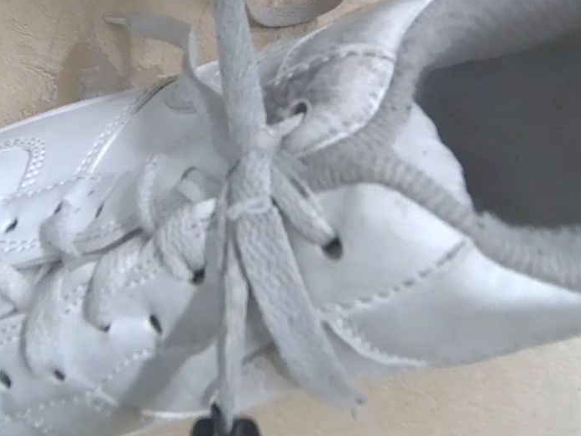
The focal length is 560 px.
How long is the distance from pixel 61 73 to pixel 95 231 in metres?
0.113

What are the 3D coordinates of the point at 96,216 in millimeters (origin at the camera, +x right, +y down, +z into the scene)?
(-43, -1, 122)

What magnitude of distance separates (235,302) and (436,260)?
0.032 metres

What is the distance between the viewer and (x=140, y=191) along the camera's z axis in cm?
11.3

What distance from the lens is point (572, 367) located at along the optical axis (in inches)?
7.61

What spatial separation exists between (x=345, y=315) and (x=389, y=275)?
0.036 ft

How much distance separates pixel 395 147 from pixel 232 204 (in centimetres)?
2.8

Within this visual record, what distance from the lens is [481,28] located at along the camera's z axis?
12.2 cm

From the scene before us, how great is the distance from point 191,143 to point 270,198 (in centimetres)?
3.6

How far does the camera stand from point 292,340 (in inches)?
3.88

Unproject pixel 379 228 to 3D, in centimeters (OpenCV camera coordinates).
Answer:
(1.3, 0.1, 8.8)

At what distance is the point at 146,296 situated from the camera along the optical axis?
4.19 inches

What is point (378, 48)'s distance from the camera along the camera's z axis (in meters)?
0.102

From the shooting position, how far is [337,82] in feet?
0.322

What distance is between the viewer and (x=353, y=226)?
0.289 feet

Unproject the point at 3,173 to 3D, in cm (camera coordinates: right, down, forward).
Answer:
(-7.7, -1.1, 14.3)

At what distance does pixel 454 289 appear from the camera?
0.311ft
